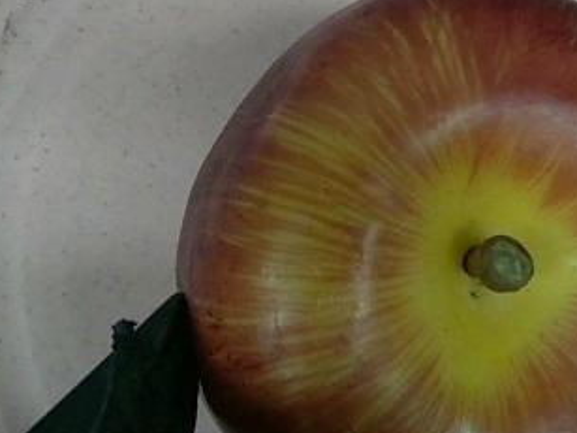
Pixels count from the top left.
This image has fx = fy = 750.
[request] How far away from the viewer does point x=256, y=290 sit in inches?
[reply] about 3.4 inches
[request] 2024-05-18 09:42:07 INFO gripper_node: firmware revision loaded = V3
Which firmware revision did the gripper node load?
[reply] V3
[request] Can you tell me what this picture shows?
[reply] A close view from above of a red and yellow apple, real or artificial, on a pale speckled surface, with a dark pointed shape at the lower left.
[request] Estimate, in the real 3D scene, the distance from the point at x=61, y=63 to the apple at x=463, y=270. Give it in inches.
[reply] about 4.0 inches
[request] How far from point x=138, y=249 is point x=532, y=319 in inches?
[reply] about 3.4 inches
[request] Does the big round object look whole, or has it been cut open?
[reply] It looks whole.
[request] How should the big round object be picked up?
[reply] Gently around its sides, without squeezing hard.
